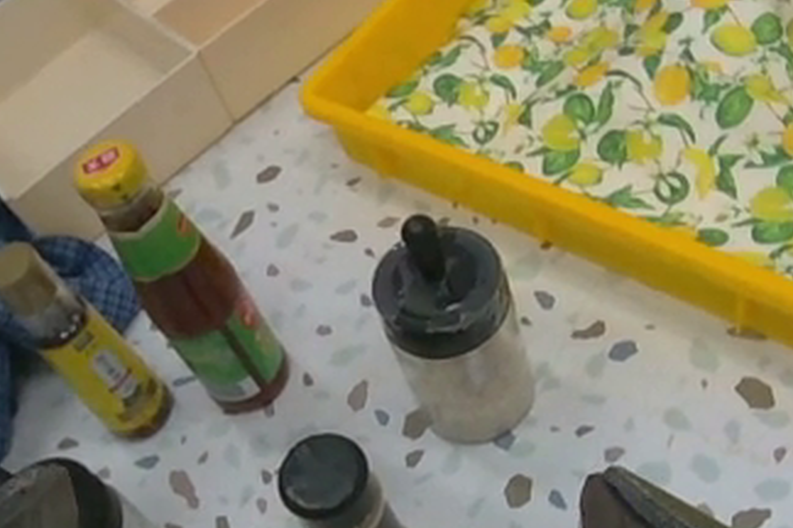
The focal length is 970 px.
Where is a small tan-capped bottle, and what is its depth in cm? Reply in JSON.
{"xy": [81, 348], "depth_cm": 51.7}
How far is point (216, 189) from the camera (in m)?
0.689
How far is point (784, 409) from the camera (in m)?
0.479
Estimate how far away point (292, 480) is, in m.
0.418
